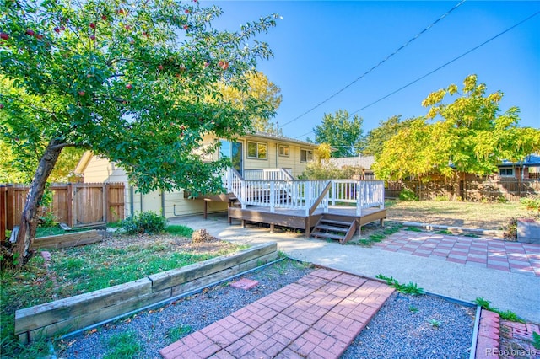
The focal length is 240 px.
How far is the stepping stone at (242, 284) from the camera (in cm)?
338.2
